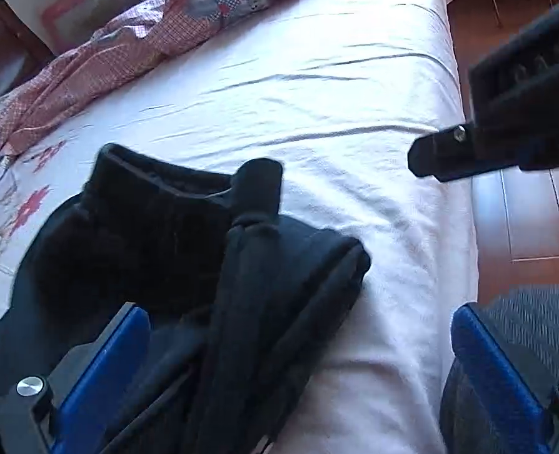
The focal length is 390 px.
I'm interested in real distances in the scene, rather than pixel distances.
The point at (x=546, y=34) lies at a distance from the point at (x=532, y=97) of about 1.6cm.
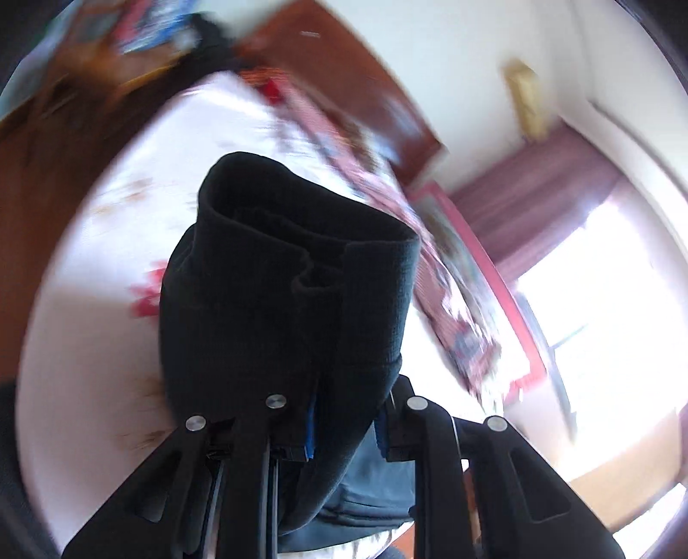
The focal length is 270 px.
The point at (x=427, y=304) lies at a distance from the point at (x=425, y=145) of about 172.0cm.
